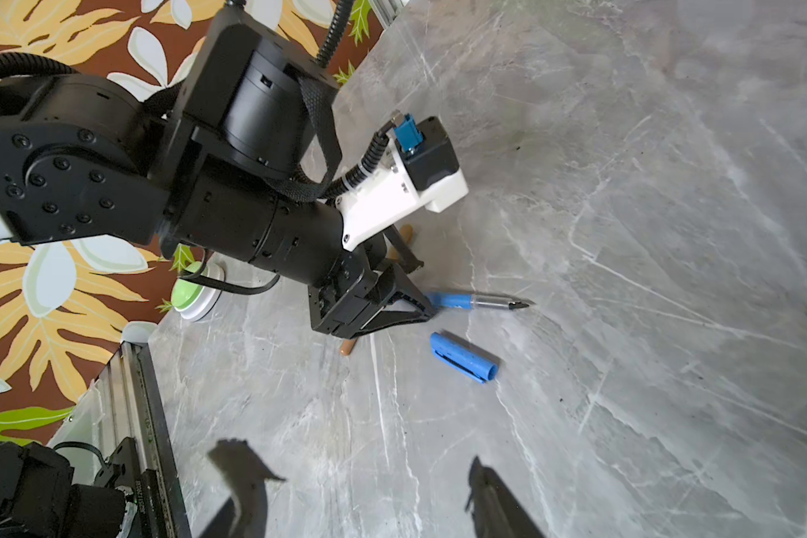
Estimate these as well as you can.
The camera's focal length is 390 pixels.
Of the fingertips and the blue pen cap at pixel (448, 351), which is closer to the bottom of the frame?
The fingertips are nearer the bottom of the frame than the blue pen cap at pixel (448, 351).
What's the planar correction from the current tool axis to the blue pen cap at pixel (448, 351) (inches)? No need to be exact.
It's 3 in to the right and 4 in down.
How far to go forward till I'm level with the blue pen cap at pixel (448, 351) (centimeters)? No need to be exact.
Close to 18 cm.
